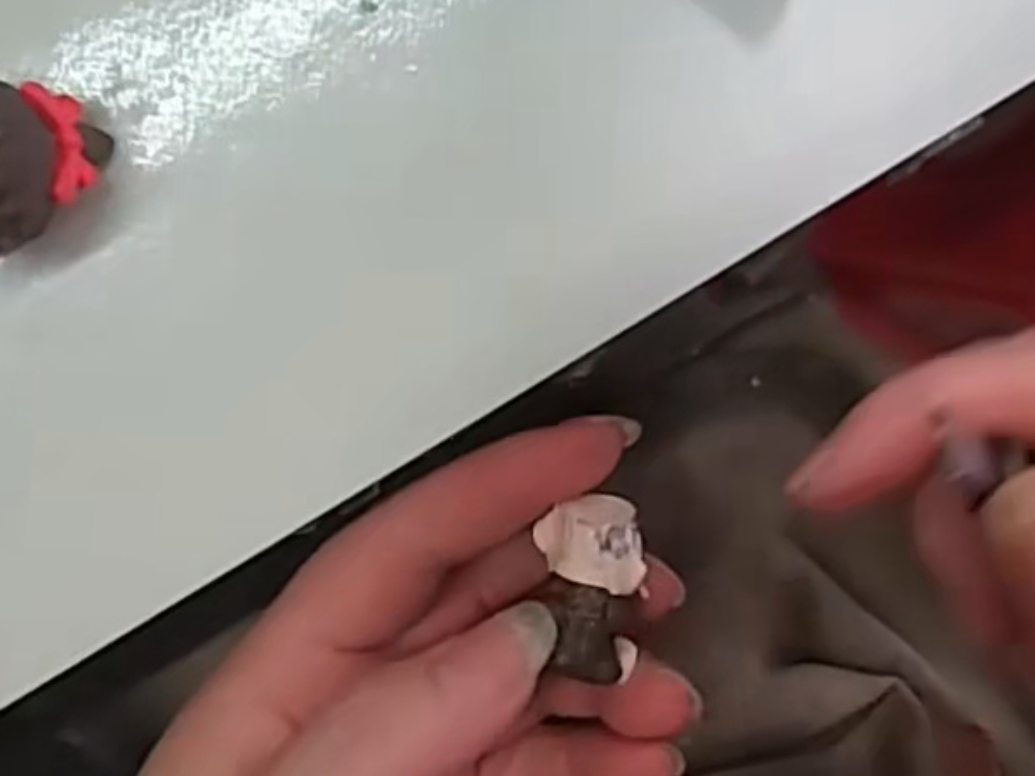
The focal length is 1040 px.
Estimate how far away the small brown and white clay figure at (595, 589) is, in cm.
18.4
